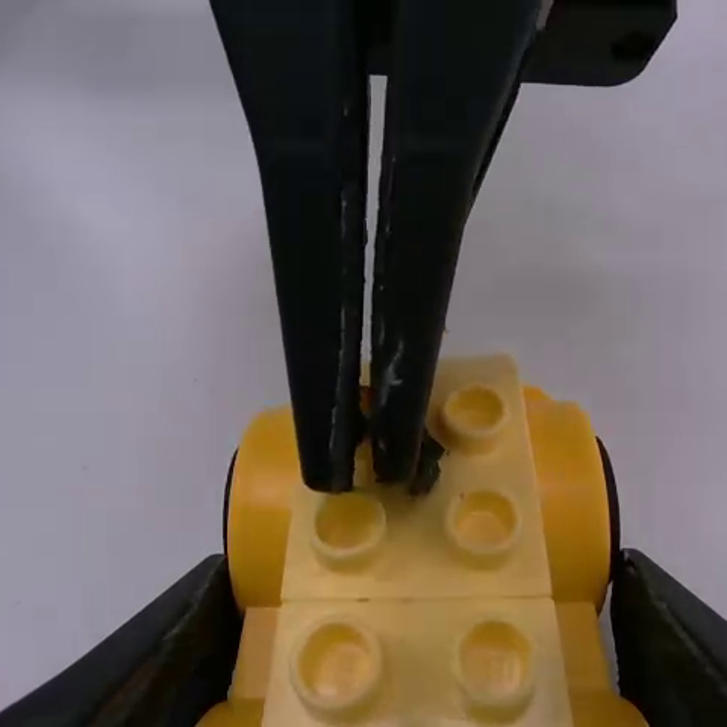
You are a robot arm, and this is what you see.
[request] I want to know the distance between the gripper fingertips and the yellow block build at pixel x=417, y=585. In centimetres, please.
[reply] 2.9 centimetres
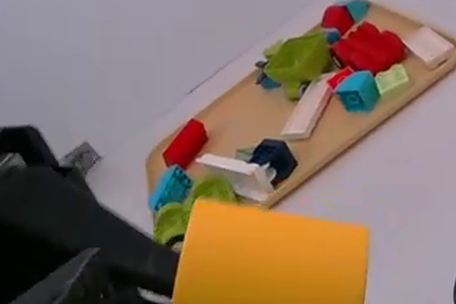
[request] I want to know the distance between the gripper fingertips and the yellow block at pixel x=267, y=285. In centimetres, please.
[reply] 1.1 centimetres
